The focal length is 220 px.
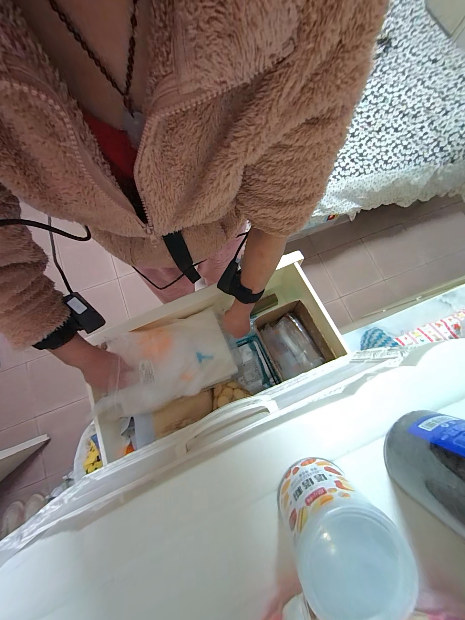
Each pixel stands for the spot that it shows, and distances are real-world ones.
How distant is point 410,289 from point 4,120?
1750mm

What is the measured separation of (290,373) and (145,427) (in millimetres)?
347

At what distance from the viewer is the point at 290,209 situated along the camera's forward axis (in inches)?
10.24

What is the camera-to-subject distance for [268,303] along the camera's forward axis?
2.130 feet

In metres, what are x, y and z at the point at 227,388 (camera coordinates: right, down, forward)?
(-0.012, 0.188, 0.531)

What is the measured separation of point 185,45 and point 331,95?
0.354ft

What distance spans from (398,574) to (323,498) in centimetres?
5.3

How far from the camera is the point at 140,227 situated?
26.0cm

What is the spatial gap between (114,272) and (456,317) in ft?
4.932

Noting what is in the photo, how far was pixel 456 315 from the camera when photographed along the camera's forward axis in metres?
0.558

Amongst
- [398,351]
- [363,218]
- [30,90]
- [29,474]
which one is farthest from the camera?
[363,218]

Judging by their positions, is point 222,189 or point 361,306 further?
point 361,306

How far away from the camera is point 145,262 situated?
0.407 m

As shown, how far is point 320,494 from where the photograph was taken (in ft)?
0.522

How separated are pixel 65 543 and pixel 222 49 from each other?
1.235 ft

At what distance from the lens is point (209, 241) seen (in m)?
0.412

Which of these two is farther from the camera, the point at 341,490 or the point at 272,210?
the point at 272,210

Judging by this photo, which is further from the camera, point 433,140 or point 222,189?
point 433,140

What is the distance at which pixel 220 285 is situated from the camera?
1.486ft

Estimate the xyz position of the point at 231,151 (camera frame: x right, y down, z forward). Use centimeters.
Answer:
(-0.1, -12.7, 17.8)

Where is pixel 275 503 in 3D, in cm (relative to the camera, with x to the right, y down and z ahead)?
(4.0, 18.1, 20.8)

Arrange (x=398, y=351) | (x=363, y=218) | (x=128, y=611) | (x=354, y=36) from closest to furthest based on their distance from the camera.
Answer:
(x=354, y=36), (x=128, y=611), (x=398, y=351), (x=363, y=218)

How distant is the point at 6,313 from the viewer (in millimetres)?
278
